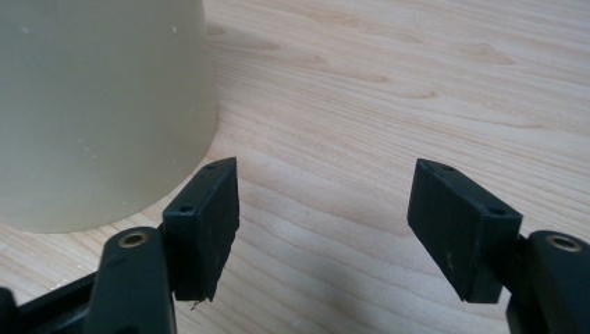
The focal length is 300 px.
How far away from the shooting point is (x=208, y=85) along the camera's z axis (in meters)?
0.156

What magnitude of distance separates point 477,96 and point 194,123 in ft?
0.589

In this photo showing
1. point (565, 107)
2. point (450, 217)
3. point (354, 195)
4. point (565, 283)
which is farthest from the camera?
point (565, 107)

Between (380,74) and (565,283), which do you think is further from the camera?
(380,74)

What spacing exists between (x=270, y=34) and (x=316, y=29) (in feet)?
0.122

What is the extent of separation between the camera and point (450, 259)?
8.0cm

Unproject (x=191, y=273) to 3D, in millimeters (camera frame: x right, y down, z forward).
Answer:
(-24, 25, 71)

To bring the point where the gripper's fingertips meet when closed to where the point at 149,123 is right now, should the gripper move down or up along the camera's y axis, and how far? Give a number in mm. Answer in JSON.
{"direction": "up", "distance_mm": 24}

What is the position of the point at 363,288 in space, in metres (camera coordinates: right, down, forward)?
(0.029, 0.052, 0.128)

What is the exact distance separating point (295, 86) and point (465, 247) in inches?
6.04

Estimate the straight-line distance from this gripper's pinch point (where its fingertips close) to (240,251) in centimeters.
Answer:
5.2

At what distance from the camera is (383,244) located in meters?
0.139

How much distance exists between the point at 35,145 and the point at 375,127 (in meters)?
0.158

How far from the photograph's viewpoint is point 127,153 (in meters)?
0.120

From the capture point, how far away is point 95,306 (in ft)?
0.160

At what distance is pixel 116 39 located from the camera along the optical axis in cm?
9.4

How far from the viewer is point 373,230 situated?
14.3 centimetres

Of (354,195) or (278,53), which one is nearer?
(354,195)

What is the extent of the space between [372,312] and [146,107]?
0.397 ft

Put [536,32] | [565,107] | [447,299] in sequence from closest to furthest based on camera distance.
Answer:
[447,299], [565,107], [536,32]

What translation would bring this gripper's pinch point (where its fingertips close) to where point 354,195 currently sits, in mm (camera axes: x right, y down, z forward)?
(22, 8, 42)

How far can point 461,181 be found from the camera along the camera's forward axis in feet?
0.269

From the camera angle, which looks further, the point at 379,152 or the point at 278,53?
the point at 278,53

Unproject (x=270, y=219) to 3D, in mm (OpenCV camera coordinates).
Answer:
(-11, 25, 146)

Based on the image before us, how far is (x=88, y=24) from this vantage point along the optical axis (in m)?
0.085

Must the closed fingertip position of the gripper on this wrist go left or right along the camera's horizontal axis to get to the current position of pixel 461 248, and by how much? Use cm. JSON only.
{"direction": "right", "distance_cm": 3.3}

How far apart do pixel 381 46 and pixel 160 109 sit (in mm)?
175
